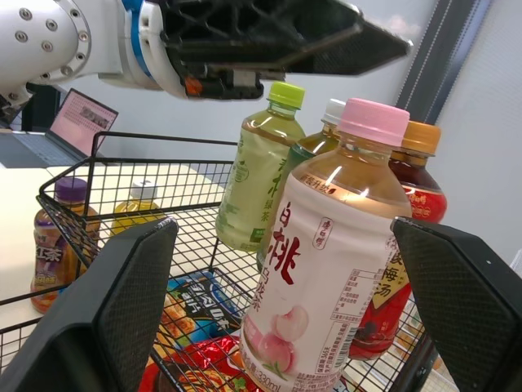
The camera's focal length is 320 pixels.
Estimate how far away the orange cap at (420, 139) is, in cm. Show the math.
Physical size: about 1.5 cm
Edges: (418, 151), (425, 123)
Size in pixels = sqrt((425 - 418)^2 + (151 - 123)^2) = 29 px
Depth = focal length * physical size / size in pixels = 320 * 1.5 / 29 = 16.6 cm
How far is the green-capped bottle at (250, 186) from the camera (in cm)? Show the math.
Physical size: about 15.5 cm
Edges: (228, 245), (290, 85)
Size in pixels = sqrt((290 - 228)^2 + (245 - 85)^2) = 172 px
Depth = focal length * physical size / size in pixels = 320 * 15.5 / 172 = 28.8 cm
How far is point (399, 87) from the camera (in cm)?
74.6
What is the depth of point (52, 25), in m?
0.173
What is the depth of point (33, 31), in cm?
17.0
